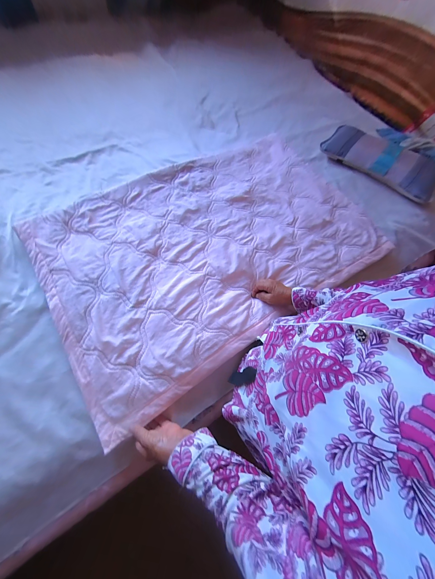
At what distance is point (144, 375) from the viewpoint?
446 mm

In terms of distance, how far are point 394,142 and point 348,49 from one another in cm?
72.9

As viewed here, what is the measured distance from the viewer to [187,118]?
91.3 centimetres

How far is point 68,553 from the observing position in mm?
856

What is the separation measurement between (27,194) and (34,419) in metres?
0.686

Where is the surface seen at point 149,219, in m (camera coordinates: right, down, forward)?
(-0.211, -0.219, 0.622)

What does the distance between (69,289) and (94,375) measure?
0.745 ft

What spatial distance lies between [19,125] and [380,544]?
4.444 feet

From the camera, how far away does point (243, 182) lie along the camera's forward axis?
0.732m

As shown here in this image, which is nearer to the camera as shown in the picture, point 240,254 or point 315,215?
point 240,254

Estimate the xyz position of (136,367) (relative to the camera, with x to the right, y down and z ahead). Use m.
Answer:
(-0.184, 0.177, 0.452)

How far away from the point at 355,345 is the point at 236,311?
348mm

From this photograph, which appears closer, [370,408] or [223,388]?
[370,408]

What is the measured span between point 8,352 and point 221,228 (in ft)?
2.087

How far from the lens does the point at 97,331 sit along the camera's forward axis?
0.466 metres

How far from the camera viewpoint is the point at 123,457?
427 mm

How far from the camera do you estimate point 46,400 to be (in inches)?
17.55

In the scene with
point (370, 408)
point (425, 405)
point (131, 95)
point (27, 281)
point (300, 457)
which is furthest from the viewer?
point (131, 95)

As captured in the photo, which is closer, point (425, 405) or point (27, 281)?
point (425, 405)

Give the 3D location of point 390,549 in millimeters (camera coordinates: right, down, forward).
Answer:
(93, 141, 108)

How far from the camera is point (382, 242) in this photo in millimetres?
661

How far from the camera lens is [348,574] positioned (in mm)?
119

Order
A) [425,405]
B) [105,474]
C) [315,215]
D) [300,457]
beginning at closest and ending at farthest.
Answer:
[425,405] < [300,457] < [105,474] < [315,215]
